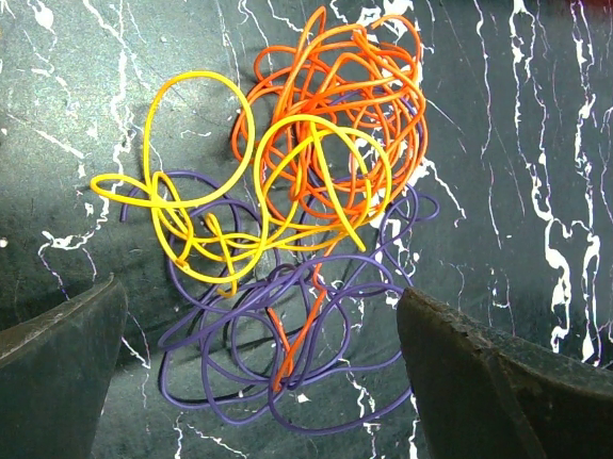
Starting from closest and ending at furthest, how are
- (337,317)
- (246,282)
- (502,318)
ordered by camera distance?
1. (246,282)
2. (337,317)
3. (502,318)

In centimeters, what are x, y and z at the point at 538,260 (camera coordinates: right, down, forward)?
(15.5, 2.1, 32.2)

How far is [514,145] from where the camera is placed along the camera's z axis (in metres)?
0.298

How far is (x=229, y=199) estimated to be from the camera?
194 mm

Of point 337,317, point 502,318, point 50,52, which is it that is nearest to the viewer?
point 50,52

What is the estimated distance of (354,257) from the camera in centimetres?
23.5

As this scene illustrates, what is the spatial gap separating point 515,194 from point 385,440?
0.559 ft

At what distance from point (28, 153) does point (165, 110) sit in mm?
54

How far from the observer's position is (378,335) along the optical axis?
25.1 centimetres

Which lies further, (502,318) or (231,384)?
(502,318)

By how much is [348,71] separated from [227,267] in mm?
111

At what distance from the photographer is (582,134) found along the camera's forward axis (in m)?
0.336

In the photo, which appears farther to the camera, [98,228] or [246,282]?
[246,282]

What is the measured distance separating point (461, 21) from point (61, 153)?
222 millimetres

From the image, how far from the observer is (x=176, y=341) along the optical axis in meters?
0.191

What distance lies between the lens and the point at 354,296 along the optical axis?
0.240 meters

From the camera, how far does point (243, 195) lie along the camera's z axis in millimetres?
203

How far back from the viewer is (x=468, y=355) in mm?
100

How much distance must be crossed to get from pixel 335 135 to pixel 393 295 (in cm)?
9.2

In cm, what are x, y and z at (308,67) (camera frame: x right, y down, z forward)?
(0.0, -7.2, 20.8)

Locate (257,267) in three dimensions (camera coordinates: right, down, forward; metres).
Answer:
(-0.023, 0.018, 0.209)

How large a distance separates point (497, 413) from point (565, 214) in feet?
0.939
